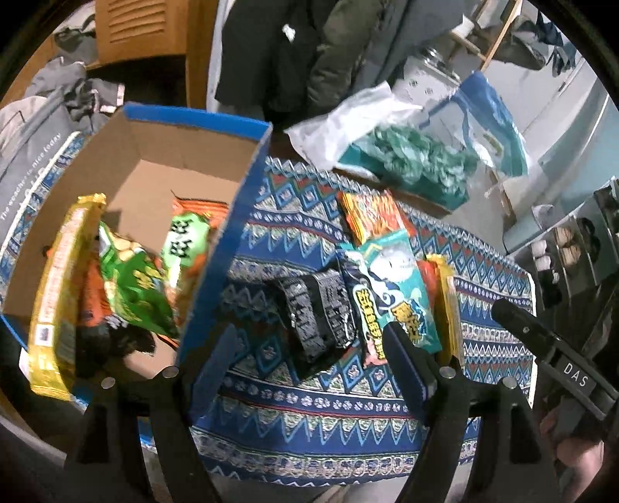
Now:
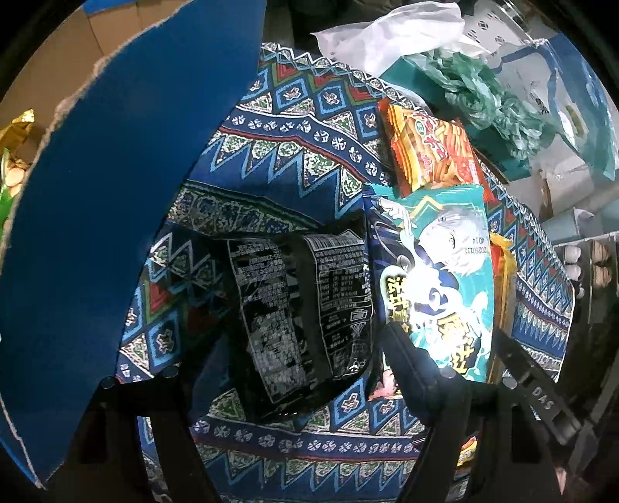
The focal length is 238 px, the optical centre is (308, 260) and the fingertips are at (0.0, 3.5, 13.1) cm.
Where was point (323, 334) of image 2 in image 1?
[327, 319]
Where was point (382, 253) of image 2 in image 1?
[351, 279]
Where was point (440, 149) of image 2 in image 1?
[374, 215]
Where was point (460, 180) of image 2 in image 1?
[390, 230]
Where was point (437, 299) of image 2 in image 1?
[388, 298]
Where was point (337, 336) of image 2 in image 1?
[335, 321]
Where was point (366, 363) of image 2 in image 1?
[354, 336]
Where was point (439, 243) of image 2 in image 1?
[382, 267]
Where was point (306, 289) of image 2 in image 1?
[316, 297]
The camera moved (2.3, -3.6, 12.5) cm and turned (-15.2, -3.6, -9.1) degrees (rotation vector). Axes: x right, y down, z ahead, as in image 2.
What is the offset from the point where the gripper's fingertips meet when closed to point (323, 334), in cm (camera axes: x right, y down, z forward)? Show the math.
Match in image 1: (327, 319)
Lens distortion: small
Corrected for the turn = (327, 319) rotated by (15.2, 3.6, 9.1) degrees = (337, 258)
Parallax in y = 258 - 334 = -76 px
Pixels from centre = 258 - 260 = -2 px
Depth = (focal length × move down - pixels from centre × move ahead) / parallax = (238 × (-3.6) - (-2) × 12.5) / (-76) = (-856.8 - (-25)) / (-76) = -831.8 / (-76) = 10.9 cm
Right of the camera = (x - centre x) × depth / focal length = (323 - 308) × 10.9 / 238 = 0.7 cm
Down from the camera = (y - centre y) × depth / focal length = (334 - 260) × 10.9 / 238 = 3.4 cm
Offset = (right, down, depth) - fingertips = (0.7, 3.4, 10.9) - (0.0, 3.5, 13.1) = (0.7, -0.1, -2.2) cm
Between the fingers? yes
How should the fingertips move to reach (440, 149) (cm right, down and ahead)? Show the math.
Match in image 1: (374, 215)
Lens distortion: too large to triangulate
Depth by eye ≈ 13.8 cm
Right of the camera ≈ 9.5 cm
Down from the camera ≈ -8.0 cm
Offset = (right, down, depth) - fingertips = (9.5, -8.0, 13.8) - (0.0, 3.5, 13.1) = (9.5, -11.5, 0.7) cm
Between the fingers? no
